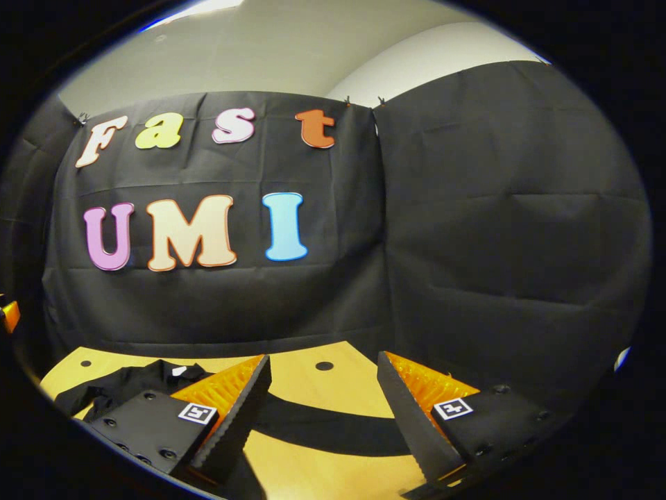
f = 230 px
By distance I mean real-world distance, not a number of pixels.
Question: From pixel 361,228, how far is pixel 378,327? A rough figure will do. Reply in plain English.
Answer: My estimate is 53 cm.

Question: Camera-to-pixel 340,356 range? A rough figure will do. Reply in plain English.
Answer: Somewhere near 63 cm.

Question: Where in the image can you see a wooden tabletop? Don't guess: give None if it isn't shown.
Answer: 295,382

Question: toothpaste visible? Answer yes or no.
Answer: No.

